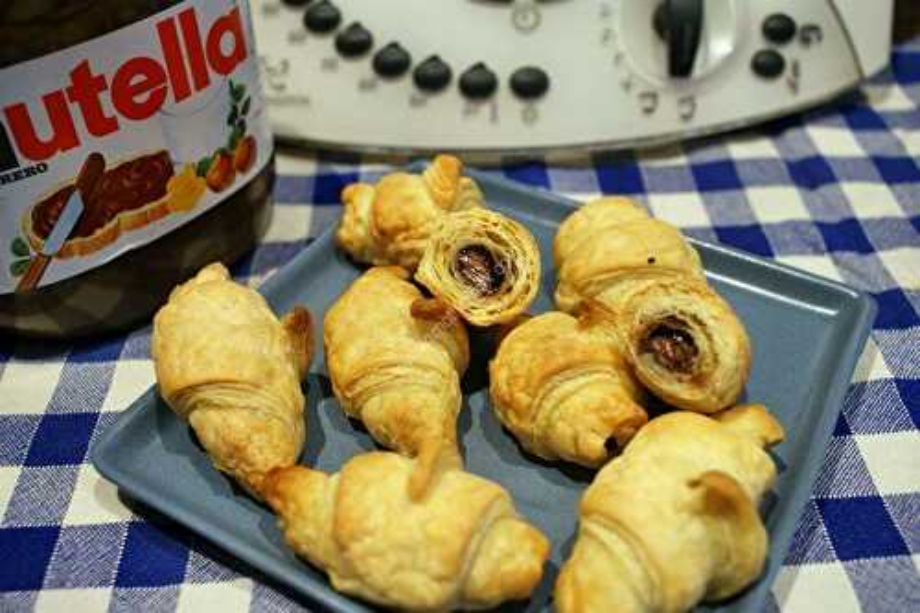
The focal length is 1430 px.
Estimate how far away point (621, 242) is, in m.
0.487
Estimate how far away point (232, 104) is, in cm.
51.4
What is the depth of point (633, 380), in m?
0.460
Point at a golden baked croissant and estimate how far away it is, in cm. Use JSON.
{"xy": [409, 536], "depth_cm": 40.7}
